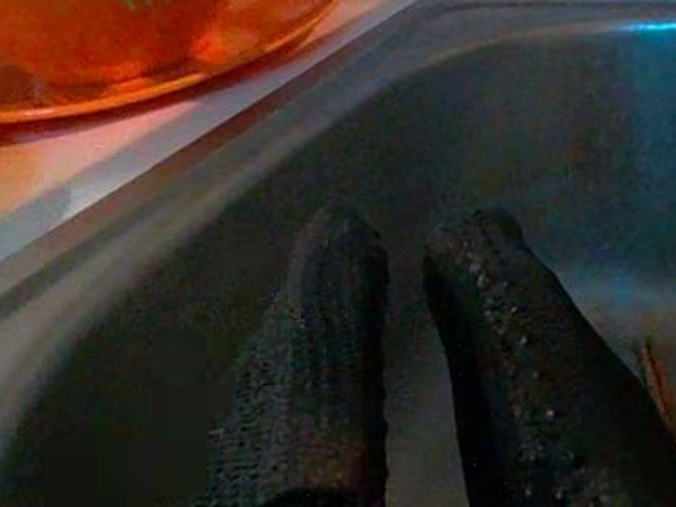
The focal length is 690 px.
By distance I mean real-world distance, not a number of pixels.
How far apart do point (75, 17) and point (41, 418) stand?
0.188 m

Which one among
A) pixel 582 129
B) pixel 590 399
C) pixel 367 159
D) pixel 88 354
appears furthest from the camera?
pixel 582 129

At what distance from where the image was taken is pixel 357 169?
279mm

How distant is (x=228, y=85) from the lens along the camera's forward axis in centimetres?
30.8

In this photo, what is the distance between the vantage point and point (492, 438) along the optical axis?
6.7 centimetres

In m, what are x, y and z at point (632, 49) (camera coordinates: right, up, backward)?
(0.141, 0.097, -0.307)

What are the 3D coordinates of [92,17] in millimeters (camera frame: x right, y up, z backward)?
(-105, 101, -282)

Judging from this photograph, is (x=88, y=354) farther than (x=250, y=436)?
Yes

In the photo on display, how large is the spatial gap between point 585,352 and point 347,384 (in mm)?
24

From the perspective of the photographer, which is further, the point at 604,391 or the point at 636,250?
the point at 636,250

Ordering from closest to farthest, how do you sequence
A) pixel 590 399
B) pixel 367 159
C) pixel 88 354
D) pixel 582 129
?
pixel 590 399 < pixel 88 354 < pixel 367 159 < pixel 582 129

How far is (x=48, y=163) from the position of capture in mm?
266

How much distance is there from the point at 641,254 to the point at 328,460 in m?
0.333

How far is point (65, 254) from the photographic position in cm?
19.8

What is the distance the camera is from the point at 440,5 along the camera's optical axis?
14.16 inches

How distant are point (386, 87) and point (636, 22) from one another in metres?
0.127

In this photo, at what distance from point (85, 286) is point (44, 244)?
30 mm

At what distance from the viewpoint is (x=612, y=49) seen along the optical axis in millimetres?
310

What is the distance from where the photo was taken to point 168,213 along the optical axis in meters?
0.215

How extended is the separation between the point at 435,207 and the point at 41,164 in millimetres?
172

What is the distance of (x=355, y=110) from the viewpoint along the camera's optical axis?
10.95 inches

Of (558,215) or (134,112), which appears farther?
(558,215)

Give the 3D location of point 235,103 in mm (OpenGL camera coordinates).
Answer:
(-44, 65, -289)
